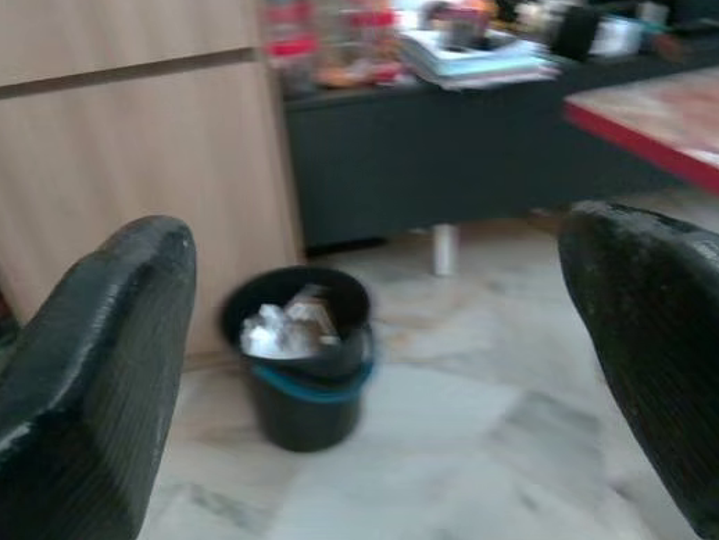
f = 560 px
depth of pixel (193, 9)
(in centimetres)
Roughly 83.8cm.

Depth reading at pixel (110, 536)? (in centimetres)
Roughly 6.5cm.

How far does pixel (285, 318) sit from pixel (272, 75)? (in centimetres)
Roughly 41.3cm.

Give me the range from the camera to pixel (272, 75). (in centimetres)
Roughly 91.5cm.

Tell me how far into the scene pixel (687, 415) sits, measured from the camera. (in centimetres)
Roughly 7.2cm.

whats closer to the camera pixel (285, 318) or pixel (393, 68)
Pixel (285, 318).

